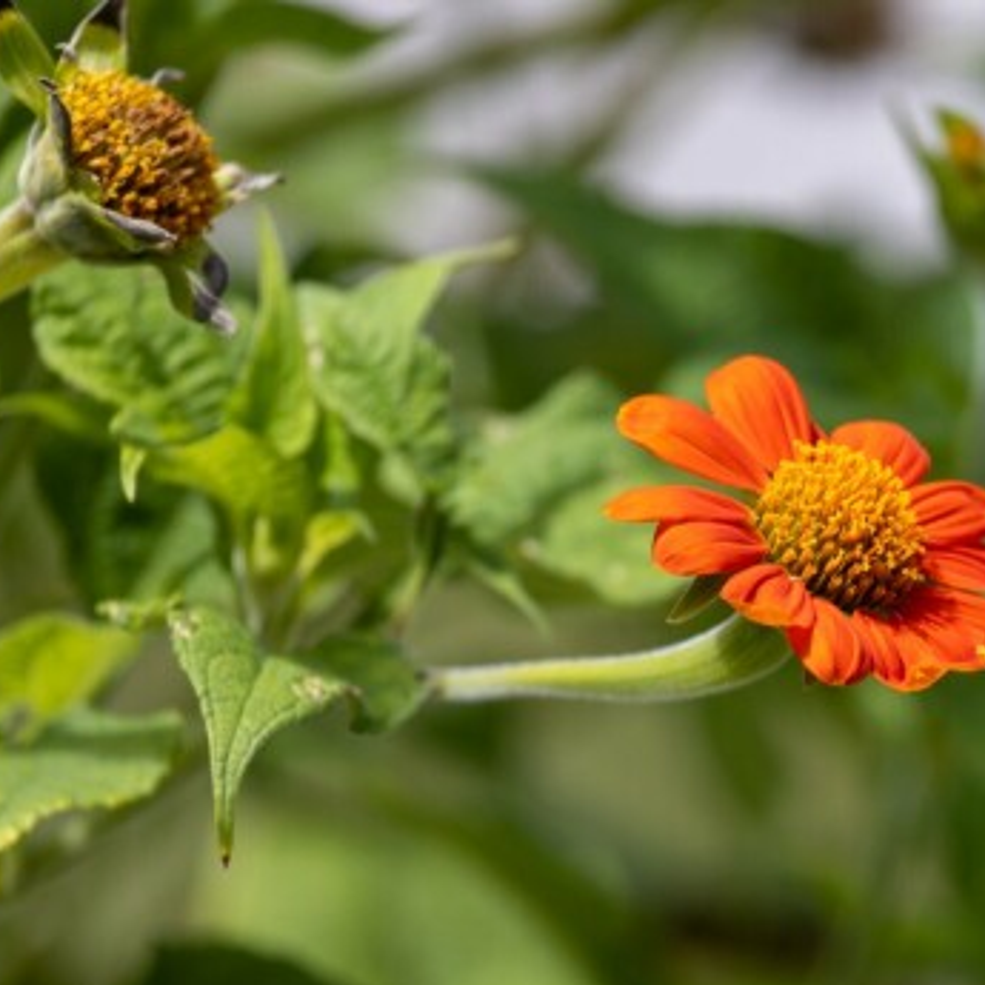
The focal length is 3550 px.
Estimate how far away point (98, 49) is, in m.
0.454
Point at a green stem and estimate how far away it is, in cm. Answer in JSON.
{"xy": [626, 672], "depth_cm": 44.9}
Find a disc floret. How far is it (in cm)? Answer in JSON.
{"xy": [843, 526], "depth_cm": 44.1}
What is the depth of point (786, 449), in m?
0.454
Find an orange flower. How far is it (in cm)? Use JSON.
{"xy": [829, 532], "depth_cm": 44.0}
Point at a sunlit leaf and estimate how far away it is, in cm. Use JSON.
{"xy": [241, 698], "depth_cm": 42.9}
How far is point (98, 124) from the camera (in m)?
0.435
